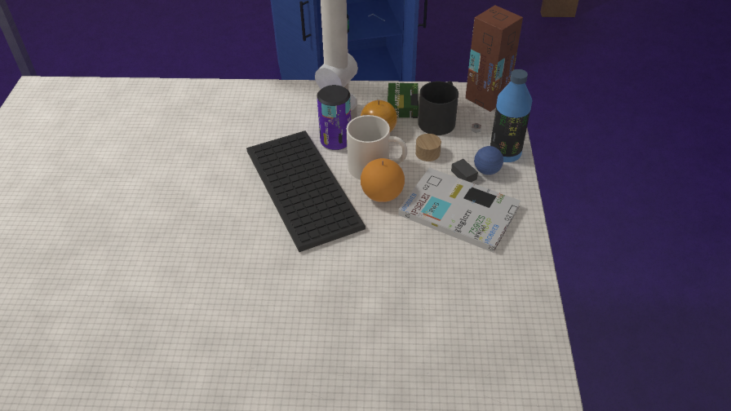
1. Which is nearer in depth, the book seen at (460, 209) or the box seen at (404, 99)?
1: the book
2: the box
1
2. Please estimate how far the surface at (160, 175) lies from the book seen at (460, 209).
1: 1.3 m
2: 0.6 m
3: 0.1 m
4: 0.3 m
2
3. Could you check if the cylinder seen at (427, 147) is closer to the camera than 0.6 m?
1: Yes
2: No
2
